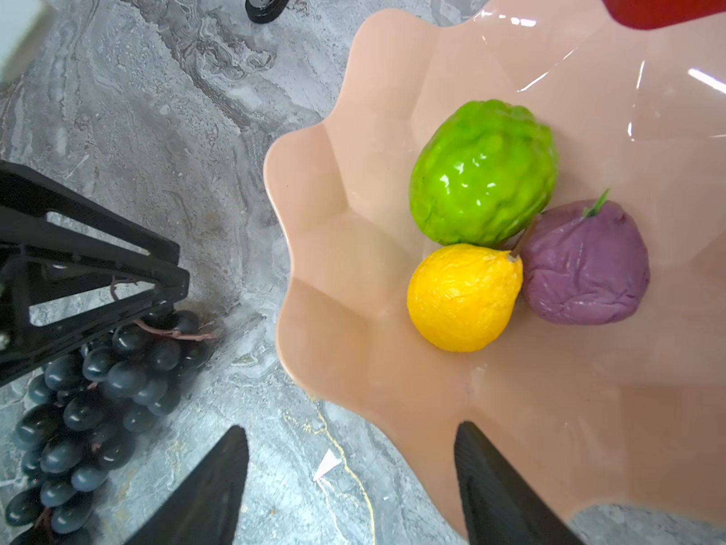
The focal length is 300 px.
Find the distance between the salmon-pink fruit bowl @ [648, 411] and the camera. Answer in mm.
The depth is 131 millimetres.

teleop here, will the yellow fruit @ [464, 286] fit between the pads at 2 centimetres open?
No

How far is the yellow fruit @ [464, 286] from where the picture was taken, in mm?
The yellow fruit @ [464, 286] sits about 137 millimetres away.

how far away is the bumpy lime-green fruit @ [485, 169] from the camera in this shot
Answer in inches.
Close to 5.2 inches.

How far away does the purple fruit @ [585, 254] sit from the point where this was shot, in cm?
Depth: 13.1 centimetres.

